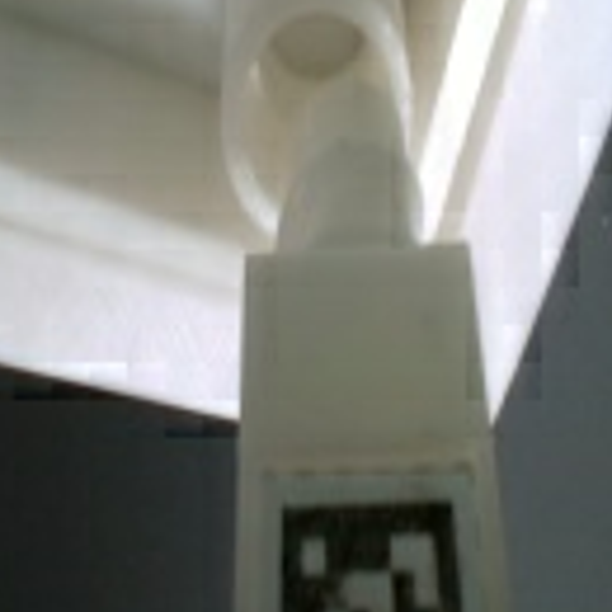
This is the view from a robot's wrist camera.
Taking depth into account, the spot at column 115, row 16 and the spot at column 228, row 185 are 3 centimeters apart.
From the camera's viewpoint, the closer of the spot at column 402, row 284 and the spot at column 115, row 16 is the spot at column 402, row 284.
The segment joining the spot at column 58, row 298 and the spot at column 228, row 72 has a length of 4 centimeters.
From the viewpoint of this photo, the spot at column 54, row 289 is 14 centimeters away.
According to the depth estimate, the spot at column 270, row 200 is 14 centimeters from the camera.
